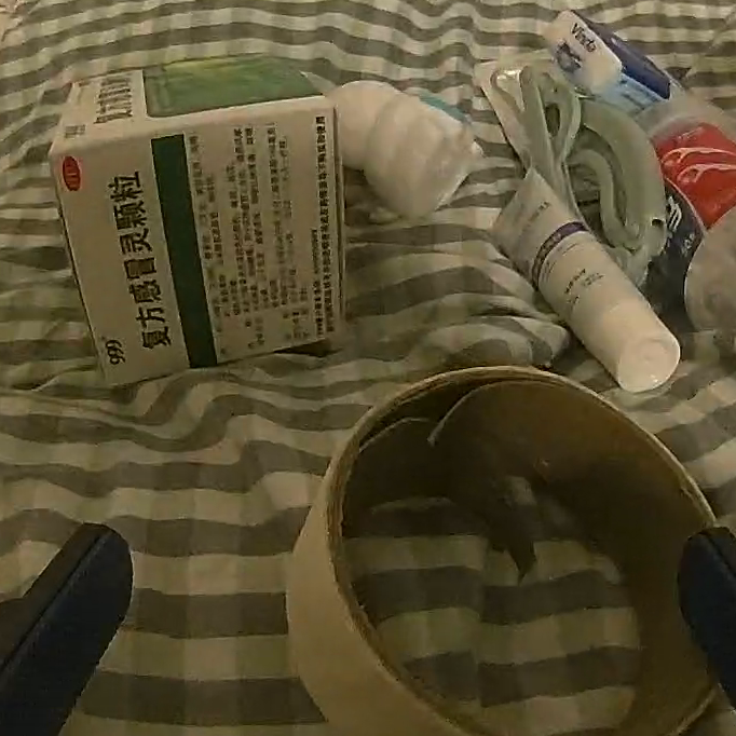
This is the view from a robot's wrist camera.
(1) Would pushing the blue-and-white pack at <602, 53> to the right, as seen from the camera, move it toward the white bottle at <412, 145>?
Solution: no
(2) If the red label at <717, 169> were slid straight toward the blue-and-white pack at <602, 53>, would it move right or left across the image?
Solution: left
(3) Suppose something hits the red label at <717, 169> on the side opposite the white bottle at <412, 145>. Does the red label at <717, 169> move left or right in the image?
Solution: left
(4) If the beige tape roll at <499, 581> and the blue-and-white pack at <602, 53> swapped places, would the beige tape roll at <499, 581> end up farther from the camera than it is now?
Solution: yes
